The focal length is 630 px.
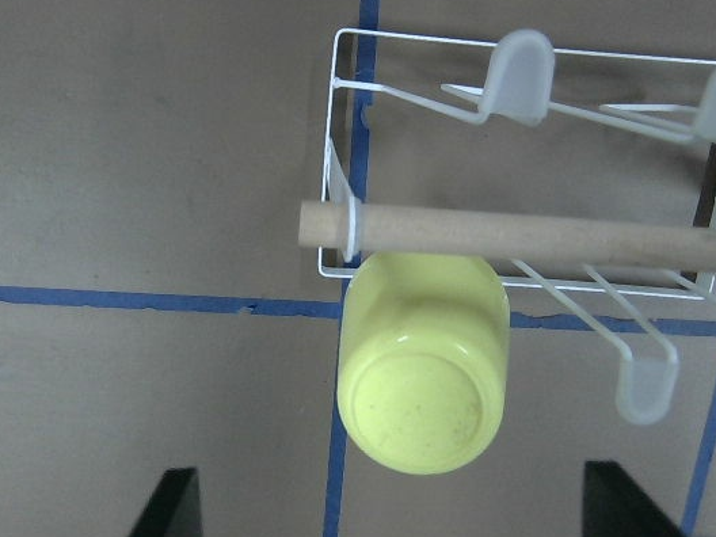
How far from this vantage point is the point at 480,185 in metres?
0.353

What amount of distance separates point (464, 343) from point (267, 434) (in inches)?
8.55

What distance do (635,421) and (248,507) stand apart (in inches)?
10.45

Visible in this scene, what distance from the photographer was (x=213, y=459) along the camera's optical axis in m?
0.393

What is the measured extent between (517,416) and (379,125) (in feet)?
0.656

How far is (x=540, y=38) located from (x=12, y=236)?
0.298 meters

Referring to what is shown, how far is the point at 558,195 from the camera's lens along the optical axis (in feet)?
1.174

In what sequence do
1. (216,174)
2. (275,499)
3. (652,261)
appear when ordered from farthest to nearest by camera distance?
(275,499) → (216,174) → (652,261)

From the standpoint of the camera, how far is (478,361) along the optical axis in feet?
0.687

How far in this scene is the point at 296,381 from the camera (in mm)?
382

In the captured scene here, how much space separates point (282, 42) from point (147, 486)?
280mm

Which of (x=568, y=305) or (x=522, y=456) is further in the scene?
(x=522, y=456)

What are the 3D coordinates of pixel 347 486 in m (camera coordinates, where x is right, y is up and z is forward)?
(-0.007, -0.138, 0.405)

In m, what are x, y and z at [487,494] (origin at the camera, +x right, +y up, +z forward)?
(0.083, -0.145, 0.413)

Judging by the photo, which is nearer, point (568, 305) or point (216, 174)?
point (216, 174)

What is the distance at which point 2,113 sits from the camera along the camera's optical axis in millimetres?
326

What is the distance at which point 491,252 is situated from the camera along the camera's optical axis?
7.27 inches

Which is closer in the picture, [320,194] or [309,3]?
[309,3]

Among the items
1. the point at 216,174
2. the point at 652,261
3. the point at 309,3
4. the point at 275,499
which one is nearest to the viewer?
the point at 652,261

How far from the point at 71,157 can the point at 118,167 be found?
2.5 centimetres

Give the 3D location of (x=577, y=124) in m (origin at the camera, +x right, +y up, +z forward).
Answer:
(0.120, 0.079, 0.348)

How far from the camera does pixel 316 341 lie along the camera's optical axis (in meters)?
0.375

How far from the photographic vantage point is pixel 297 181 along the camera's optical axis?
347mm
